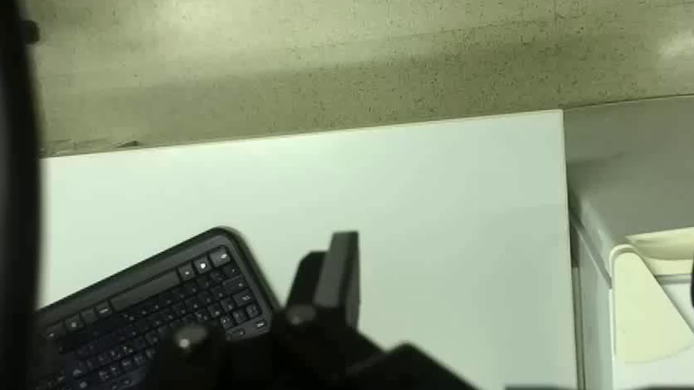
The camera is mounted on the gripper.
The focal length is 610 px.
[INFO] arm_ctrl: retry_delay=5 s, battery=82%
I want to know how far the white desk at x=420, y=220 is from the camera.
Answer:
73.4 centimetres
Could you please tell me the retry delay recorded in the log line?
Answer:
5 s
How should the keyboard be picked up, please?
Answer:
Grip it gently by its edges, avoiding the keys.
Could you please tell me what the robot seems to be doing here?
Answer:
The gripper appears to be hovering over a tabletop, though the exact task isn't clear.
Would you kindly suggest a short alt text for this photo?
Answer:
Wrist-camera view of a dark keyboard on a white table
